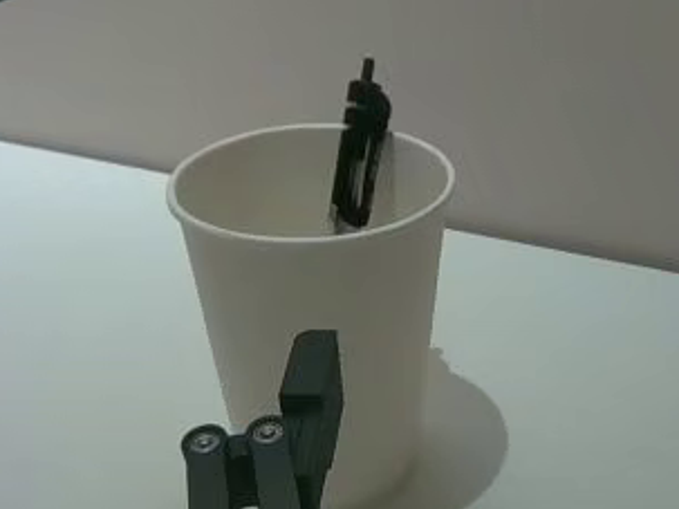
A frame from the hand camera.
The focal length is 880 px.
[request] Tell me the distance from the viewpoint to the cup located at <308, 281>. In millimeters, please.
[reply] 247
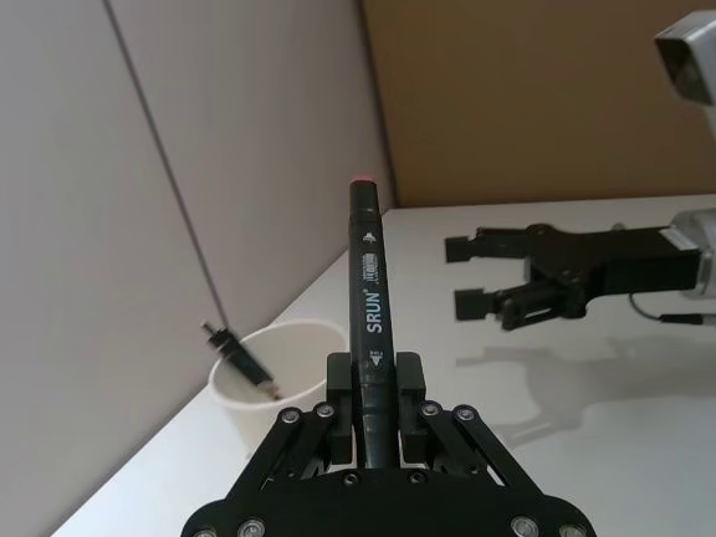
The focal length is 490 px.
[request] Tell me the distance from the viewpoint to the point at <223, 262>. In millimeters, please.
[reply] 524
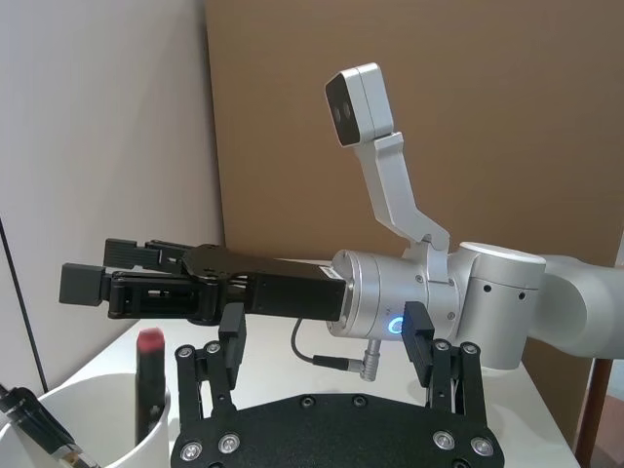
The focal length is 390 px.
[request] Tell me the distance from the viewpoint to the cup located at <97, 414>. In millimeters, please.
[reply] 254
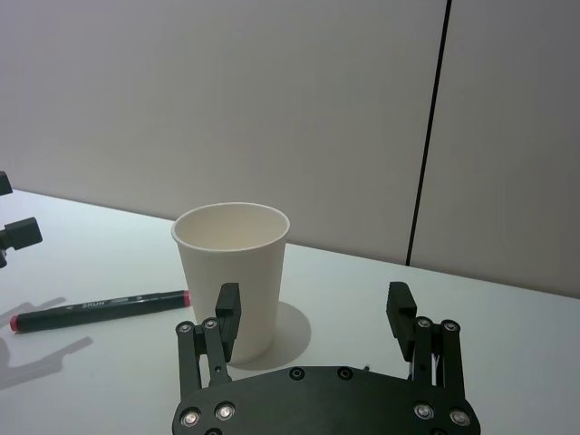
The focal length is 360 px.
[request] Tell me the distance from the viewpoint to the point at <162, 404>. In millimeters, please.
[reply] 256
